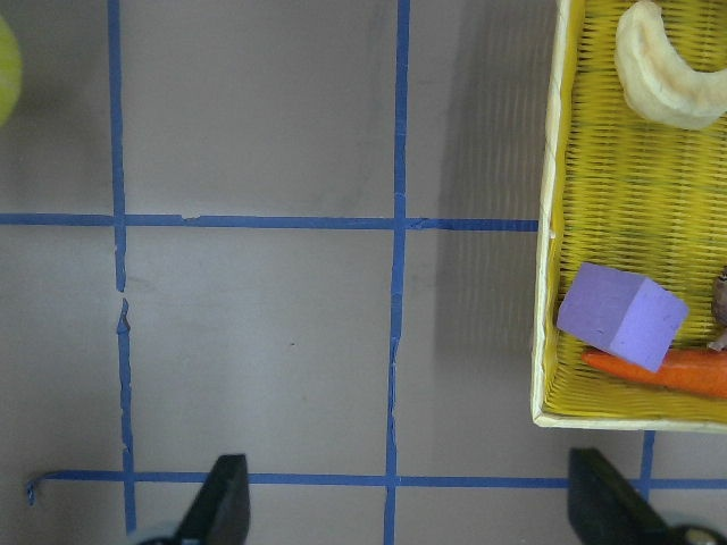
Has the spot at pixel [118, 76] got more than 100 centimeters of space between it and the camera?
No.
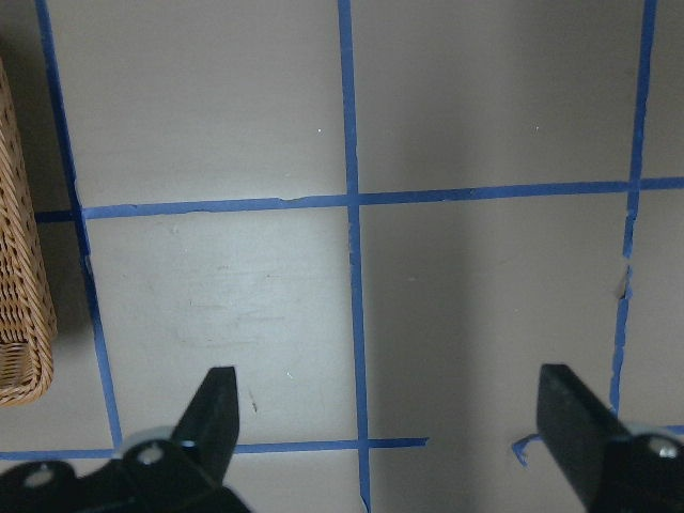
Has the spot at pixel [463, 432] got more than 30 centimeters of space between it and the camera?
Yes.
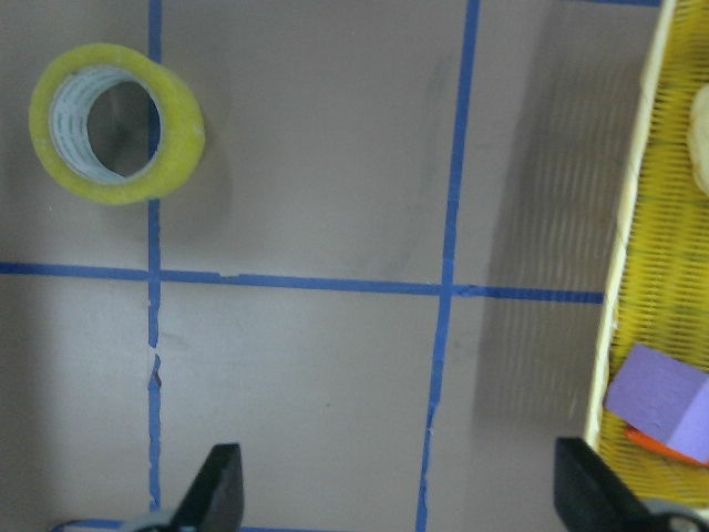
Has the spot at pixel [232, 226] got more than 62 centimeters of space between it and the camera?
No.
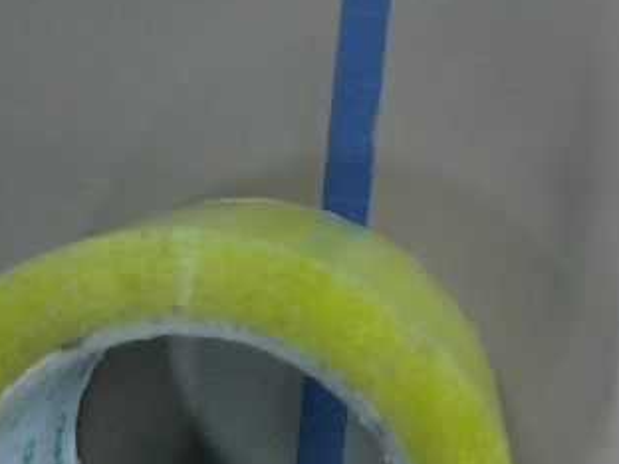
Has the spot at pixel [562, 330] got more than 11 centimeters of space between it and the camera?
Yes.
